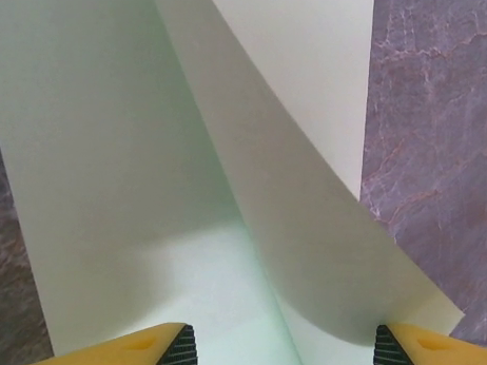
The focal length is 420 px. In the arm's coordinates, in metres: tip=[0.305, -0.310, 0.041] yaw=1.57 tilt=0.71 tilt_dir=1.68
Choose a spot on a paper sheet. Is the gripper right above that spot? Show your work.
Paper sheet: at (342, 279)
Going straight down, the gripper lands at: (220, 287)
Gap right in the picture ≈ 0.015 m
Gap up in the picture ≈ 0.012 m
Picture right, in the arm's axes = (cos(yaw), sin(yaw)) = (cos(1.57), sin(1.57)) = (0.001, 1.000)
Picture up, in the arm's axes = (-sin(yaw), cos(yaw)) = (-1.000, 0.001)
Move = gap right * picture right + gap up * picture up = 0.015 * (0.001, 1.000) + 0.012 * (-1.000, 0.001) = (-0.012, 0.015) m
Target = tip + move = (0.305, -0.310) + (-0.012, 0.015) = (0.293, -0.295) m
Length of the move = sqrt((-0.012)^2 + 0.015^2) = 0.019 m
Lined up (within 0.02 m)? 0.019 < 0.02, so yes
